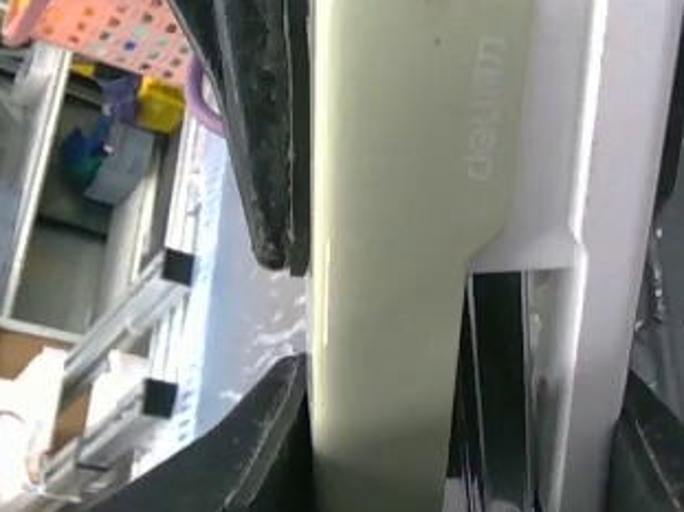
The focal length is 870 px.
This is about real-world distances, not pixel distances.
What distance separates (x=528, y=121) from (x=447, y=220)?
0.013 metres

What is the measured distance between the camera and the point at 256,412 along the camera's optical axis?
0.113 m

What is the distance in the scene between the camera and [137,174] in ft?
13.945

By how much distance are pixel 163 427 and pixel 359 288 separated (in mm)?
636

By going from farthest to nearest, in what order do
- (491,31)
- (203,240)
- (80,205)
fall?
(80,205)
(203,240)
(491,31)

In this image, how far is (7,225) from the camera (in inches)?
152.64

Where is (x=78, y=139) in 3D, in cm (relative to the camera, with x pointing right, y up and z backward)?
(-121.4, 54.4, -427.4)

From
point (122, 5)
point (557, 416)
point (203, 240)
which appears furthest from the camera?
point (122, 5)

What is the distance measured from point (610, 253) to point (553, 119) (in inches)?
0.68

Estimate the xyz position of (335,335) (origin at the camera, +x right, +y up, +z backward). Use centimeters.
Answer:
(0.0, -0.9, -9.7)

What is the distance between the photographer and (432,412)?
0.102 metres

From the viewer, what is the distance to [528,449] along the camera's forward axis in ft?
0.380

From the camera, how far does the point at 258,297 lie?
617 millimetres

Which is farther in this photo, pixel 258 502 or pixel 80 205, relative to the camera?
pixel 80 205

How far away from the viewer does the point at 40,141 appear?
404.7cm

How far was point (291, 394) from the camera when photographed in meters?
0.119

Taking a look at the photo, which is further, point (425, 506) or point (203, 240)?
point (203, 240)

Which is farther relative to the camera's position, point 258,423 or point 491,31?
point 258,423

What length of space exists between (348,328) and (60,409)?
87.6 cm

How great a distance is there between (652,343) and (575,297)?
22.0 cm

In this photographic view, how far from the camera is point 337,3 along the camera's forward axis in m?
0.082

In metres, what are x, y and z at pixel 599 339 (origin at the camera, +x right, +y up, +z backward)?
(0.031, -0.010, -0.100)

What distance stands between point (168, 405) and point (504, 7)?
64.4 centimetres
